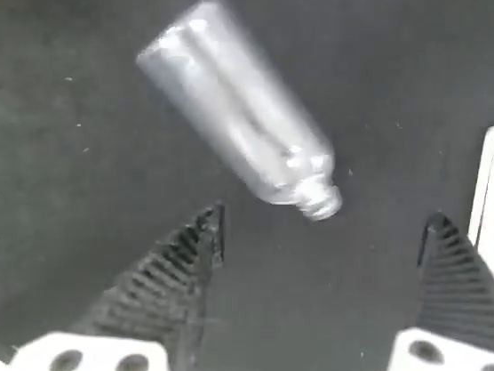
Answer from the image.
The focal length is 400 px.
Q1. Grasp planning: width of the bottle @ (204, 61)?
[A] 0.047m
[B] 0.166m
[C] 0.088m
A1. A

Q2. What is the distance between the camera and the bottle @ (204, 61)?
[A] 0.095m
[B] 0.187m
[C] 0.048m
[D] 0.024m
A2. B

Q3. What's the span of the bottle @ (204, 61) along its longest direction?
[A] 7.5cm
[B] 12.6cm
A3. B

